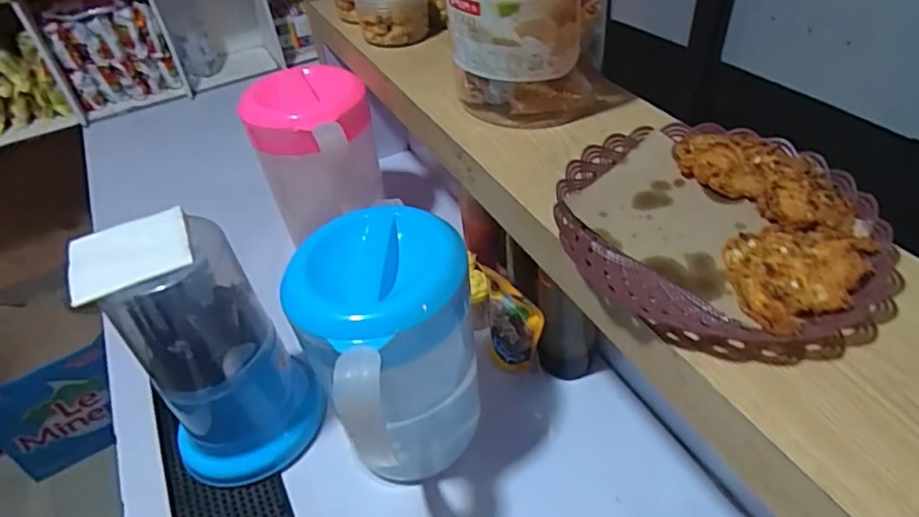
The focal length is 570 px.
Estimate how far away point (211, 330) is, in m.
0.48
